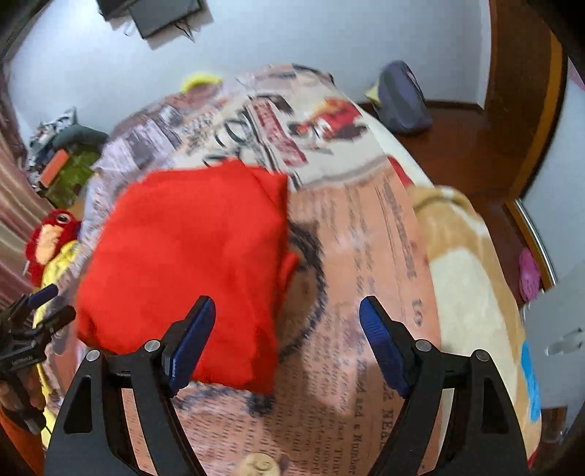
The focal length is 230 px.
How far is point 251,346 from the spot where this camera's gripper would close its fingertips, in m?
0.046

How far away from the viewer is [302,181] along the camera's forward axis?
305 millimetres

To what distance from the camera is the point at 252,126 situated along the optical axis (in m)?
0.423

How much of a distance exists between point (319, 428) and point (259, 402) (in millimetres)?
54

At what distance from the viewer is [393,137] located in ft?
1.279

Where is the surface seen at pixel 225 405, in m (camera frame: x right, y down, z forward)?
(-0.049, 0.136, 0.146)

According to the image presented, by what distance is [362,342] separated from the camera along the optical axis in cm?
17.3

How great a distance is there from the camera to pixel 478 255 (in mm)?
170

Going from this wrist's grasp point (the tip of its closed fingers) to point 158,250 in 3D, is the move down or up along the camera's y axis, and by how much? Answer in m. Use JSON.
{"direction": "up", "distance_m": 0.029}

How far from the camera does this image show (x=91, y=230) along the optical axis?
469mm

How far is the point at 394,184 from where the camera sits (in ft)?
0.813

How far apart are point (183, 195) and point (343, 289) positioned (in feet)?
0.596

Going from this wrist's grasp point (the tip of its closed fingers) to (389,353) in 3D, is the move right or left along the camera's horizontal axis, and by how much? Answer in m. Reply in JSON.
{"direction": "right", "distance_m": 0.040}

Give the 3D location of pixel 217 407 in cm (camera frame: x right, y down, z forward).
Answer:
(-5.6, 13.8, 14.4)

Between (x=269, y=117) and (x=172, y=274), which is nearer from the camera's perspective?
(x=172, y=274)

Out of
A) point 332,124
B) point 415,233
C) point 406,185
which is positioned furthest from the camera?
point 332,124

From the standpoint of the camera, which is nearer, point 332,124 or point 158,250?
point 158,250

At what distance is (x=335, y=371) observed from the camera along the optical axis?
164 mm

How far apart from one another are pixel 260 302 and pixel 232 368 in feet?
0.169

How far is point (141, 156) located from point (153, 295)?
0.510 meters

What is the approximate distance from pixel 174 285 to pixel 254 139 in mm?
348

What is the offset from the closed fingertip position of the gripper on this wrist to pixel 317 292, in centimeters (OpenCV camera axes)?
(3.1, 1.3, 8.8)

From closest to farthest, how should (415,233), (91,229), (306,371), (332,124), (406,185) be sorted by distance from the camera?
1. (306,371)
2. (415,233)
3. (406,185)
4. (332,124)
5. (91,229)

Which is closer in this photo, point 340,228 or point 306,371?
point 306,371

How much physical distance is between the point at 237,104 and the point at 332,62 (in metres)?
1.035

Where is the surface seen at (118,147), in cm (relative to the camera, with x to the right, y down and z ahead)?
(-49.3, -28.1, 48.7)

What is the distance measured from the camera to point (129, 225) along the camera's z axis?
205 millimetres
